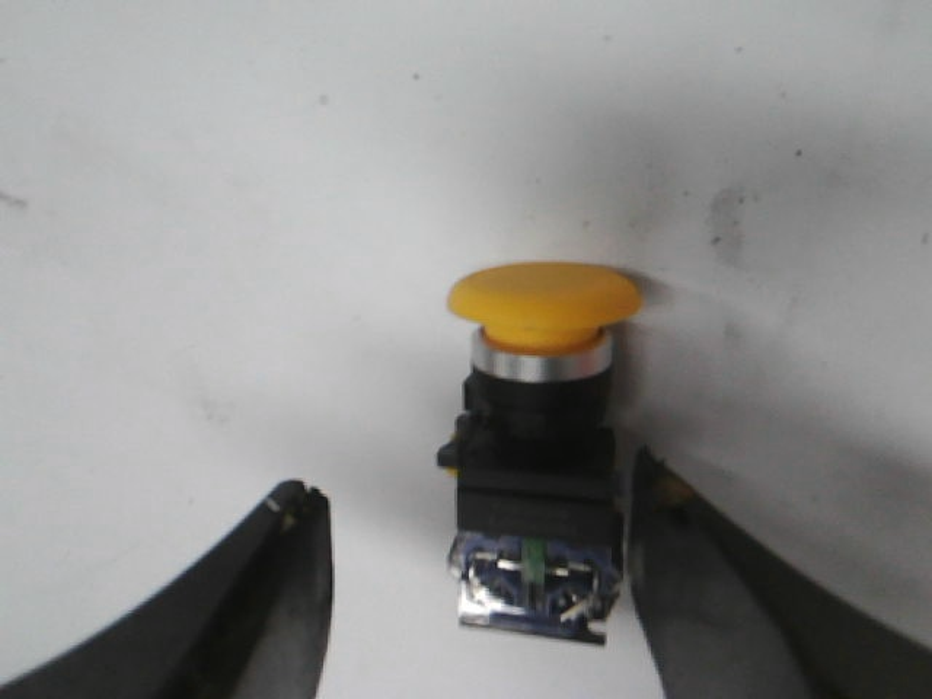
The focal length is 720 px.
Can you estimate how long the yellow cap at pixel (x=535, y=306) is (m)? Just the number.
0.037

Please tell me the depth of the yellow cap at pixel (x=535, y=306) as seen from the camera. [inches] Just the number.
5.3

